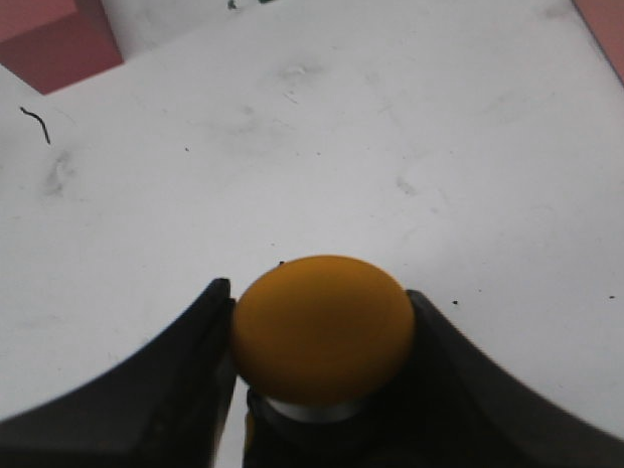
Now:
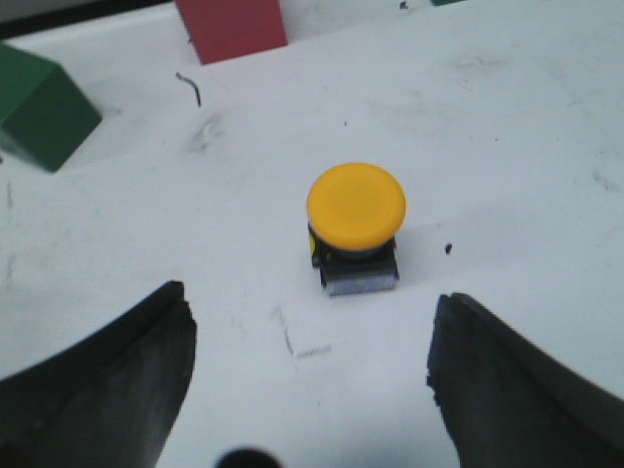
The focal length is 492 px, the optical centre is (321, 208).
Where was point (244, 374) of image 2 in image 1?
hidden
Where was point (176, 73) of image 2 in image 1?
[20, 108]
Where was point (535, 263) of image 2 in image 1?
hidden
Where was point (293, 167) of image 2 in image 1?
[143, 200]
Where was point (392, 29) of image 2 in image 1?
[222, 36]
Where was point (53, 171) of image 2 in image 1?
out of view
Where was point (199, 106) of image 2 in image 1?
[49, 143]
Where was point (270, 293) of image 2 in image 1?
[136, 320]
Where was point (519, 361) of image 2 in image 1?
on the gripper
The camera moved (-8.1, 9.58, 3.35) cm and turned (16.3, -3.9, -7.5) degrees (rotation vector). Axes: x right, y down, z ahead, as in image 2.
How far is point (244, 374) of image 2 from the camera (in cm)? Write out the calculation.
Match in image 1: hidden, so can't triangulate
Depth by eye ≈ 23.2 cm
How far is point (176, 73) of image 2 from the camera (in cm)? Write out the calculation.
Match in image 1: (20, 108)
Lens distortion: small
With the camera's turn undone = (20, 108) rotated by (-16.3, 3.9, 7.5) degrees = (77, 216)
Parallax in y = 216 - 73 = 143 px
Pixels from centre = 216 - 208 = 8 px
Depth = (focal length * move down - pixels from centre * move ahead) / parallax = (492 * 9.58 - 8 * 3.35) / 143 = (4713.36 - 26.8) / 143 = 4686.56 / 143 = 32.8 cm
